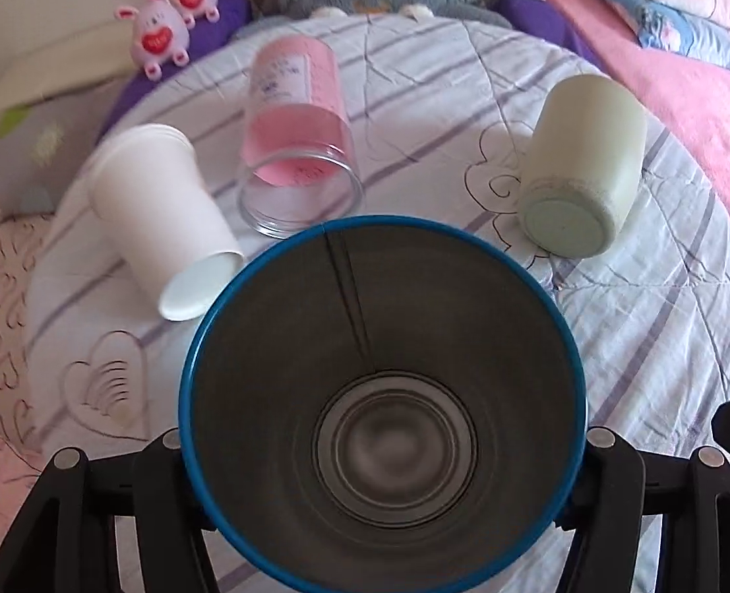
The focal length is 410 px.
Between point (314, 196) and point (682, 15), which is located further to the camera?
point (682, 15)

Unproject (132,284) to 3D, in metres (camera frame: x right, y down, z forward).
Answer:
(-0.140, -0.004, 0.218)

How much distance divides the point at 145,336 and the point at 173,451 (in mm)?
149

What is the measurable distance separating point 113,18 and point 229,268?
1424mm

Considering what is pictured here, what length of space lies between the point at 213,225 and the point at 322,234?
0.13m

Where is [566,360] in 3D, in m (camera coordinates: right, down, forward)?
(0.040, 0.013, 0.073)

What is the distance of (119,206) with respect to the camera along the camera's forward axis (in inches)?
7.03

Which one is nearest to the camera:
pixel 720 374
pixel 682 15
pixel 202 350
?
pixel 202 350

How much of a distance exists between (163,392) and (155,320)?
4.2cm

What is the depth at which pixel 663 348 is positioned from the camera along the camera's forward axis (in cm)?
18.8

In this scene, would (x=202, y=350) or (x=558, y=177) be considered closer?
(x=202, y=350)

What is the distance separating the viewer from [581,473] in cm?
7.2

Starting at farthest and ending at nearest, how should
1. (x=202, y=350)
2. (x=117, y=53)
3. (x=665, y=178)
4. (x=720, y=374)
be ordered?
(x=117, y=53)
(x=665, y=178)
(x=720, y=374)
(x=202, y=350)

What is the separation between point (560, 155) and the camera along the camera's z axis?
188 mm

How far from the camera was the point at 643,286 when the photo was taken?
20.8 cm

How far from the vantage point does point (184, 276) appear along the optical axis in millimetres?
175

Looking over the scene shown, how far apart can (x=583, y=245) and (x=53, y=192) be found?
107.5 cm

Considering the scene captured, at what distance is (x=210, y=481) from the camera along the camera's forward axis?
0.226 ft

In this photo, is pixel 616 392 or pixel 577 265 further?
pixel 577 265

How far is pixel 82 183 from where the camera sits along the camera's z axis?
264mm

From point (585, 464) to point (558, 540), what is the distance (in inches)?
4.58

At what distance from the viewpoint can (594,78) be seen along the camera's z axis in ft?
0.66

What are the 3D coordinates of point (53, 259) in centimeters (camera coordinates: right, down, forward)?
(-22.6, -1.9, 22.9)
